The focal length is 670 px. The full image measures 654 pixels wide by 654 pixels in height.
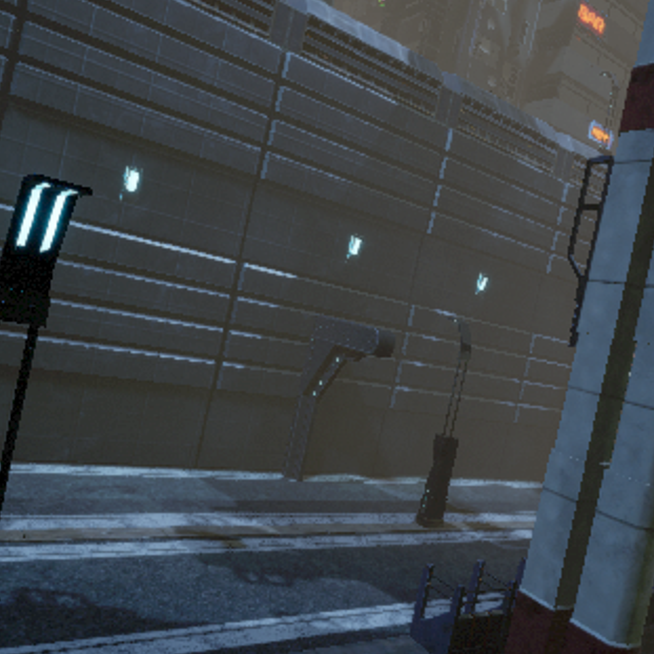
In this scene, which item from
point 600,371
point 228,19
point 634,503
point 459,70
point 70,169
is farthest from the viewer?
point 459,70

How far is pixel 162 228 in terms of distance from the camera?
60.7 ft

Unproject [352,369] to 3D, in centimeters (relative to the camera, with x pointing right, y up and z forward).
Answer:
(94, -137, 2149)

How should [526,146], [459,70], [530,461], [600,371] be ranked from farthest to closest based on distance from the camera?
[459,70] > [530,461] > [526,146] > [600,371]

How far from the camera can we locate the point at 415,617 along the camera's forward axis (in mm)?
11287

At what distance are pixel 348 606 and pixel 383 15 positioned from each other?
3685cm

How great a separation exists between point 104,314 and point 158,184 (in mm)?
3591

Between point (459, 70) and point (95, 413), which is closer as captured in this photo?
point (95, 413)

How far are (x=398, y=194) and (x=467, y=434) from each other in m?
9.23

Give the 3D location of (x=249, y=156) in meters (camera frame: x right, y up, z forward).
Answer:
(-1.95, 4.61, 19.10)

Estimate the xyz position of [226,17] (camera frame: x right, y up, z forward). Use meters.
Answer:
(-2.51, 8.21, 18.87)

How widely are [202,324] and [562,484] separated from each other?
37.7 ft

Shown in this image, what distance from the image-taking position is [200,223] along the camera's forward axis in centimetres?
1894

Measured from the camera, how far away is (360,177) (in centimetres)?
2077

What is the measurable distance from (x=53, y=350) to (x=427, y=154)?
1235 cm

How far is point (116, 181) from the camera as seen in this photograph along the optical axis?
58.6ft

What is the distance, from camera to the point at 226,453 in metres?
20.1

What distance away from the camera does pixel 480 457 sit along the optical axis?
982 inches

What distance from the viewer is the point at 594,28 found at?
3774 centimetres

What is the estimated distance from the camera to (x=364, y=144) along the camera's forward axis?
2070 centimetres

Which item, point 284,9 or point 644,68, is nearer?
point 644,68

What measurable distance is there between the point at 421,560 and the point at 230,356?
25.9ft
